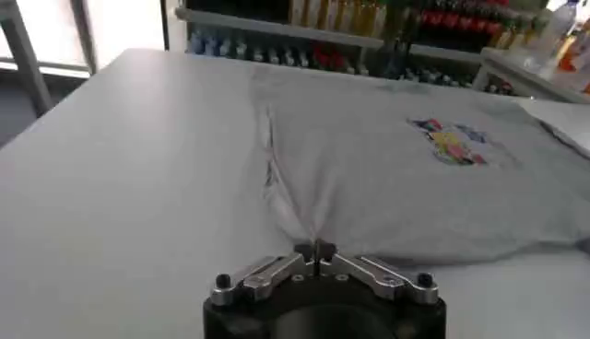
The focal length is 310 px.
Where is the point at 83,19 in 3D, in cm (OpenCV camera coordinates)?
(-120.9, -87.4, 171.6)

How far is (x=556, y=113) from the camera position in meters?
0.691

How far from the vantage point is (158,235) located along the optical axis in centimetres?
25.4

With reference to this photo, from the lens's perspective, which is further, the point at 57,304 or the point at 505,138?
the point at 505,138

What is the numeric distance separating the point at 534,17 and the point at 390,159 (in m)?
1.569

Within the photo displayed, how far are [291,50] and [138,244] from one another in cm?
142.8

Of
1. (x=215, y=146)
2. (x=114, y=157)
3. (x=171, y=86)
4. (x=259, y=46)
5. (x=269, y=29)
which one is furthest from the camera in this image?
(x=259, y=46)

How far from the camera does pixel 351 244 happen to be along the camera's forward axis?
0.883 ft

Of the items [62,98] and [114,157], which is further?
[62,98]

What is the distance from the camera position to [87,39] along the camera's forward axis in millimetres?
1775

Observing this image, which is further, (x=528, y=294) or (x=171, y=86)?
(x=171, y=86)

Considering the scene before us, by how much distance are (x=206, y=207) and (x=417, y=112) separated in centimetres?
42.6

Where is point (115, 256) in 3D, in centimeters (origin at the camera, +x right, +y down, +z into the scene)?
(-13.8, 6.4, 23.2)

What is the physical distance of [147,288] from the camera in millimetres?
216

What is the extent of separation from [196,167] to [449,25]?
1.461m

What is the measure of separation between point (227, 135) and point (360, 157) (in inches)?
6.89

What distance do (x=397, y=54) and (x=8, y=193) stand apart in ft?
4.435

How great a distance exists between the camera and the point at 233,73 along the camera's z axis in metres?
0.574

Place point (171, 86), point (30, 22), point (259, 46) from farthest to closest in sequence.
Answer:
point (30, 22), point (259, 46), point (171, 86)

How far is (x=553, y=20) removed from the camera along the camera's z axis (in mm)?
1033

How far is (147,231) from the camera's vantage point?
0.836ft

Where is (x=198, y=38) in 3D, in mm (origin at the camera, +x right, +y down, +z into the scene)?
(-463, -644, 1442)

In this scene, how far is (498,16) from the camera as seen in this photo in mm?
1367
